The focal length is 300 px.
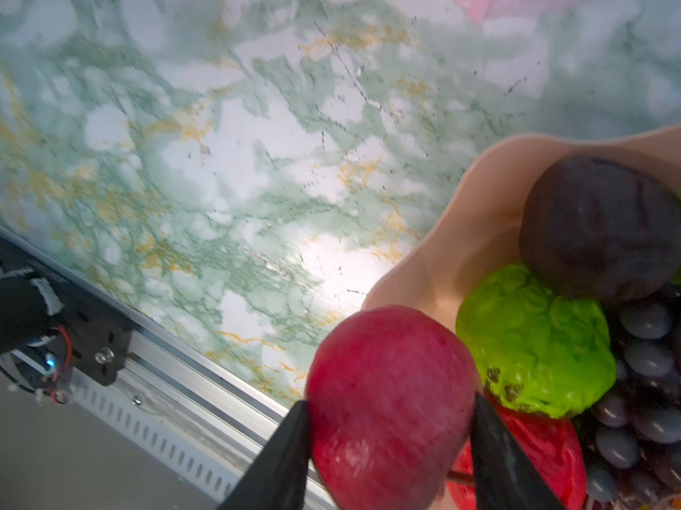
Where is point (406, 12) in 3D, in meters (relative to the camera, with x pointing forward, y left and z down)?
(0.181, -0.042, -0.144)

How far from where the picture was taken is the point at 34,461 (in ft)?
1.326

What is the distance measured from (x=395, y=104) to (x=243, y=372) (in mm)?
240

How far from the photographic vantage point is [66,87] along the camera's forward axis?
0.960ft

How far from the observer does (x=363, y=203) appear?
214 mm

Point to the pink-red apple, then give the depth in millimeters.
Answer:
(387, 415), 79 millimeters

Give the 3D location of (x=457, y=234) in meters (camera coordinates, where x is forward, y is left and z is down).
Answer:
(0.153, -0.063, -0.010)

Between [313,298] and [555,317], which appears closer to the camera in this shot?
[555,317]

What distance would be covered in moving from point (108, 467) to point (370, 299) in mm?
377

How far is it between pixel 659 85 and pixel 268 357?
317 mm

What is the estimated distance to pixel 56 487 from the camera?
400 mm

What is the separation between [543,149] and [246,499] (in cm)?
14.8

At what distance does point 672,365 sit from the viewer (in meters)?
0.113

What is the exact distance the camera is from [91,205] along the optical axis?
30.8 cm

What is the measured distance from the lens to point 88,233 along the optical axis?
316mm

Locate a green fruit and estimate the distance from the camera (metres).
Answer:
(532, 340), 0.118 metres

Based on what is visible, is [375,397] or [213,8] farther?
[213,8]

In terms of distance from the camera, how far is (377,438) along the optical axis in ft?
0.257

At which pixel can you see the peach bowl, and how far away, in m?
[481,216], 0.147 m

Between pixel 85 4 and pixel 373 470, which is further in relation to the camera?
pixel 85 4
